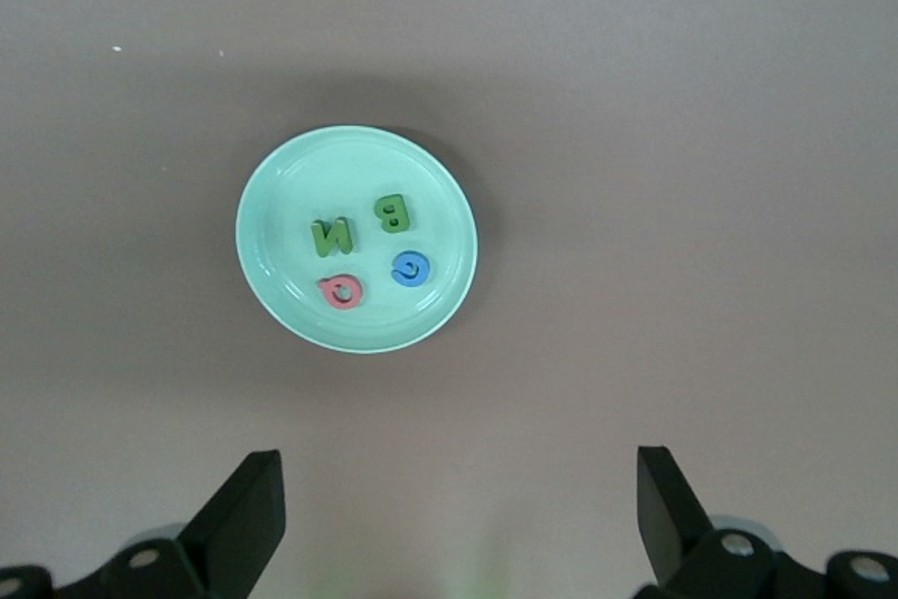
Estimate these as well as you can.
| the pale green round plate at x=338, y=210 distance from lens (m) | 0.506 |
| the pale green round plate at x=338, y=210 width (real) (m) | 0.197 |
